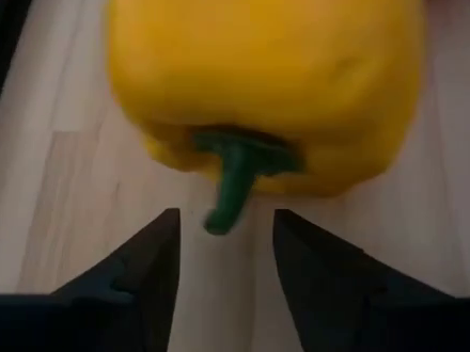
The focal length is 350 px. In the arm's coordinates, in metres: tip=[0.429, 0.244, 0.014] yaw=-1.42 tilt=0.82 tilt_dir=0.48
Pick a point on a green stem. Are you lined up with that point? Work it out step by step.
Green stem: at (233, 185)
Where the gripper would land if lowered straight down: (238, 230)
Error right in the image ≈ 0.008 m
Error up in the image ≈ 0.003 m
Image right, in the arm's axes = (cos(yaw), sin(yaw)) = (cos(-1.42), sin(-1.42)) = (0.150, -0.989)
Image up, in the arm's axes = (-sin(yaw), cos(yaw)) = (0.989, 0.150)
Move = error right × image right + error up × image up = 0.008 × (0.150, -0.989) + 0.003 × (0.989, 0.150) = (0.004, -0.007) m
Target = tip + move = (0.429, 0.244) + (0.004, -0.007) = (0.433, 0.237) m
Length of the move = √(0.004² + (-0.007)²) = 0.008 m
Lined up (within 0.02 m)? 0.008 < 0.02, so yes
